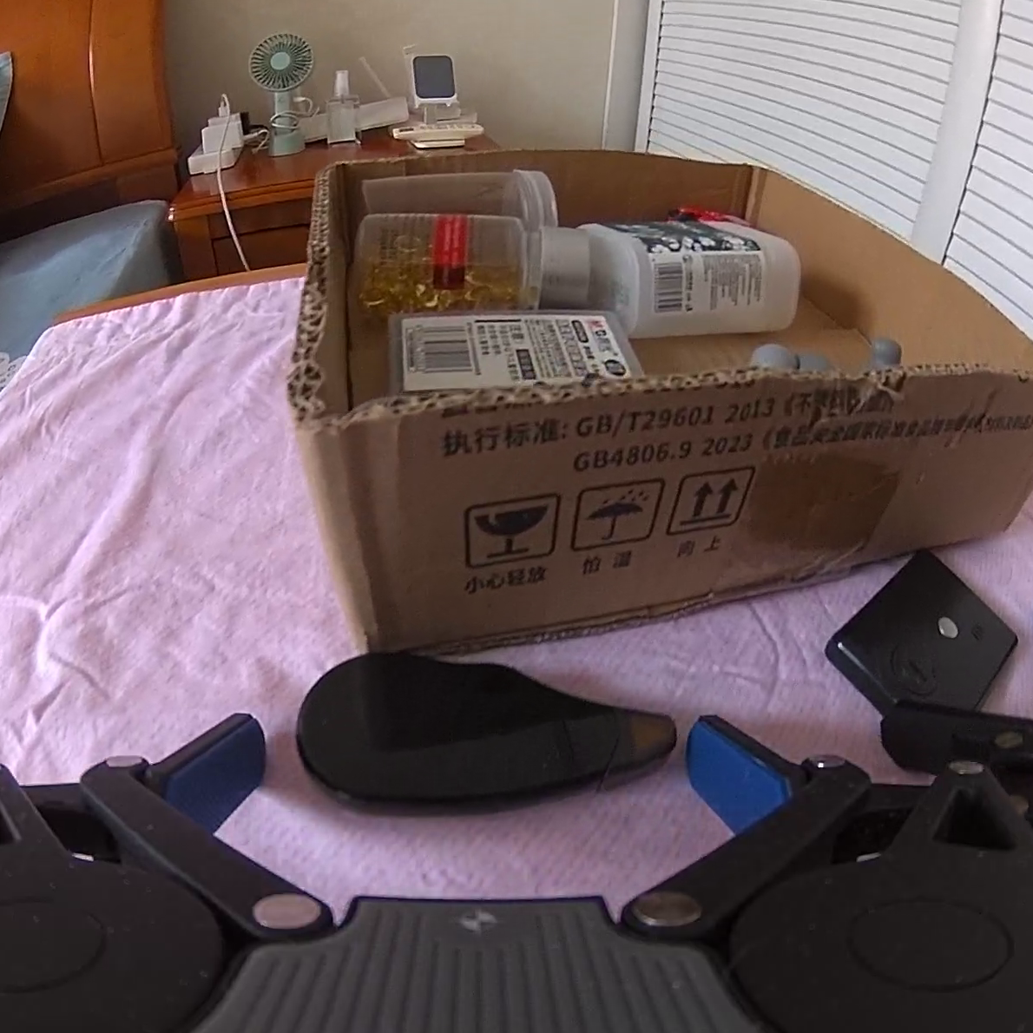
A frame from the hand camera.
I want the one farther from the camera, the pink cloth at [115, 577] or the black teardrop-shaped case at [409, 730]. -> the pink cloth
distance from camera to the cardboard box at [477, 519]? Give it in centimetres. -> 13.3 cm
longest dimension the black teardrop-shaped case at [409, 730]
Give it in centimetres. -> 8.7 cm
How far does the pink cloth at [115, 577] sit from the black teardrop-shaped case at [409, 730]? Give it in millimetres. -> 114 mm
